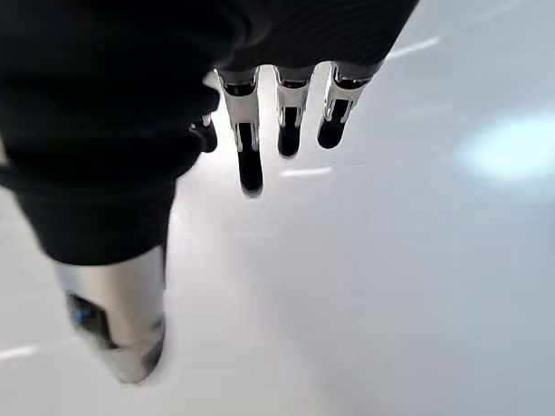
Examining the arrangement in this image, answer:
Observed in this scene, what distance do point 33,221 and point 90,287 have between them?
21 millimetres

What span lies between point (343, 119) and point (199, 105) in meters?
0.126

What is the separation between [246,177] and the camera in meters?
0.201

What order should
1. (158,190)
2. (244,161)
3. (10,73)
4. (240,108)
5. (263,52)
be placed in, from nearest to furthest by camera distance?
(10,73) → (158,190) → (263,52) → (240,108) → (244,161)

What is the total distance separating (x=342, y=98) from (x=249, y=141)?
0.203 feet

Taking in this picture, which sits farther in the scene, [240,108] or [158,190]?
[240,108]

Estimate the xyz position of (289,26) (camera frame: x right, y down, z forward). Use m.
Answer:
(0.003, -0.047, 0.077)

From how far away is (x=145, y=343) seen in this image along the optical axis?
101 mm

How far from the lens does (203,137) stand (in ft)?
0.493

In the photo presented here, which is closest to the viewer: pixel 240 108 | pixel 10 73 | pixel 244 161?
pixel 10 73

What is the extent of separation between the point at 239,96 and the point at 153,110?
0.096m

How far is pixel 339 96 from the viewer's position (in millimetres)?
150

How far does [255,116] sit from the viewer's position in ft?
0.555

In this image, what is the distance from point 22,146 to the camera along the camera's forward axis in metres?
0.049

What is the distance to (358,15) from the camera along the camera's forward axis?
0.077 metres

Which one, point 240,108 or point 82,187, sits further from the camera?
point 240,108

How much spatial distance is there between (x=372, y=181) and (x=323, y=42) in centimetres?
47.9

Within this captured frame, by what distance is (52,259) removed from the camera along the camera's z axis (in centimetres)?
6.7

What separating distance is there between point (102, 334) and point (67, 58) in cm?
8.0

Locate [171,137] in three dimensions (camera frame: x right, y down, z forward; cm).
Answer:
(-2.3, -1.5, 6.1)

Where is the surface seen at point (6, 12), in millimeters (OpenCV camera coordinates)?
(-40, -29, 41)

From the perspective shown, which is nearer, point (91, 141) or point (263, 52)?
point (91, 141)

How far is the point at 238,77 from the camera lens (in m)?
0.115
